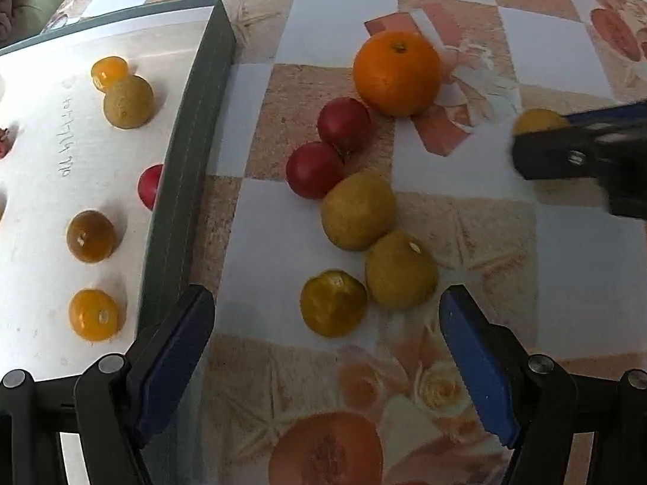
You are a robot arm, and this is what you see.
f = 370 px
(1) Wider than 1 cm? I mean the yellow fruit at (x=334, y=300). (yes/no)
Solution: Yes
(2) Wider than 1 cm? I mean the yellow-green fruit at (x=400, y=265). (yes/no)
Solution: Yes
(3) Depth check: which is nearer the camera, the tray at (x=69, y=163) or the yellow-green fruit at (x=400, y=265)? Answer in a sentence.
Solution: The yellow-green fruit is closer to the camera.
